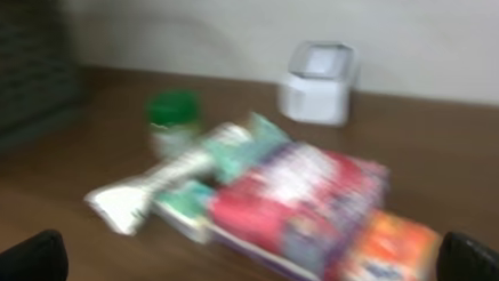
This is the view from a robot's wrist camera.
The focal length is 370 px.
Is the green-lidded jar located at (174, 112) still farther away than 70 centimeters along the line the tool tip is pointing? No
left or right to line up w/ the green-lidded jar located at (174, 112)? The green-lidded jar located at (174, 112)? left.
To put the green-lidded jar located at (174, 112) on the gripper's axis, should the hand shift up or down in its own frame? Move down.
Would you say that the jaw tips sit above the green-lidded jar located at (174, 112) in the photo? No.
